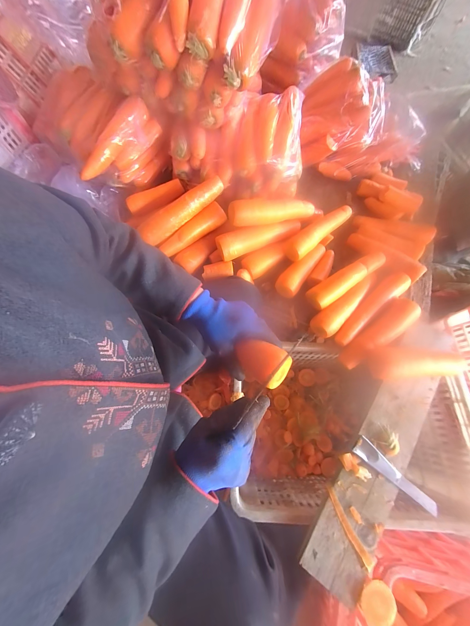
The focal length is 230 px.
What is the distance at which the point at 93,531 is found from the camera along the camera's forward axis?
0.172 meters

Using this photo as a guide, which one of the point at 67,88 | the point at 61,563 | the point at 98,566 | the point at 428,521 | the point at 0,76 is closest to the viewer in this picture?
the point at 61,563

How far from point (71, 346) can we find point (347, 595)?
1.855 ft

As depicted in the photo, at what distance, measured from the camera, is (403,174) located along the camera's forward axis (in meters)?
0.751

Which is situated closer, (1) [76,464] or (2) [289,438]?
(1) [76,464]

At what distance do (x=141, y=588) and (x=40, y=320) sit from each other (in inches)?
10.84

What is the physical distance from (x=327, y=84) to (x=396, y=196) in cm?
37.0

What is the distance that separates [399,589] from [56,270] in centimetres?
95.3

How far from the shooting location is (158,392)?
9.66 inches

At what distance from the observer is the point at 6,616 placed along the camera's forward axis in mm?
128

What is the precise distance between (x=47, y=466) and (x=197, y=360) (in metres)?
0.284

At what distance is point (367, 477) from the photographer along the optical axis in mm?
426

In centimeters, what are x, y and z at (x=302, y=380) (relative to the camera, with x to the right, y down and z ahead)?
(23.3, 23.6, 78.5)

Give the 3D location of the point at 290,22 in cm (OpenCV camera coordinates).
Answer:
(15.2, -79.5, 61.7)

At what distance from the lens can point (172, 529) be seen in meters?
0.241

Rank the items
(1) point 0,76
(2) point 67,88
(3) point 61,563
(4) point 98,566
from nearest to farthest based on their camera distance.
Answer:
(3) point 61,563 < (4) point 98,566 < (1) point 0,76 < (2) point 67,88

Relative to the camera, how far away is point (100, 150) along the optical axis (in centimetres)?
49.9

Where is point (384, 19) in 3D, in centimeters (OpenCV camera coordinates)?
(100.7, -197.8, 151.8)

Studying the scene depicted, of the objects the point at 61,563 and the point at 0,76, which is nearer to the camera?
the point at 61,563

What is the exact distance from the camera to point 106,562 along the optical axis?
218 mm

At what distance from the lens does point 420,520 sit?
41.9cm

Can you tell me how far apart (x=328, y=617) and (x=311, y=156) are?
1.216m

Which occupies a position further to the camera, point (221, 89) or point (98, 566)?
point (221, 89)
